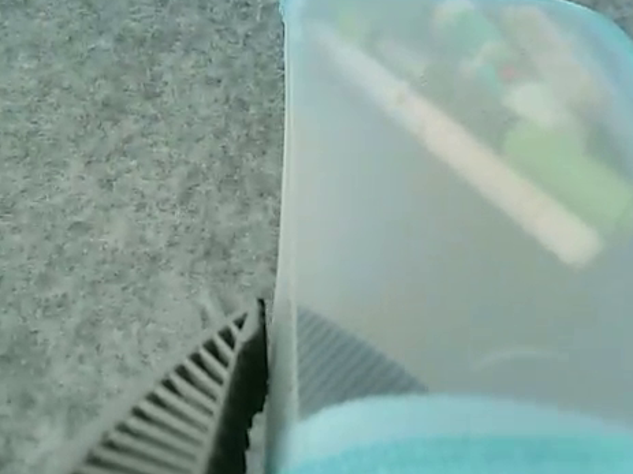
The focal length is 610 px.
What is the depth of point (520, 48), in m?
0.209
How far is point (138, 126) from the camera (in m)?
0.235
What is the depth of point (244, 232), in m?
0.216
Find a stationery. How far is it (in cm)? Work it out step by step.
Pixel: (503, 172)
Endpoints: (327, 47), (593, 257)
Apparent size = sqrt((593 - 327)^2 + (257 - 47)^2) = 339 px
True size ≈ 10.9 cm
Depth = focal length * true size / apparent size = 610 * 10.9 / 339 = 19.6 cm
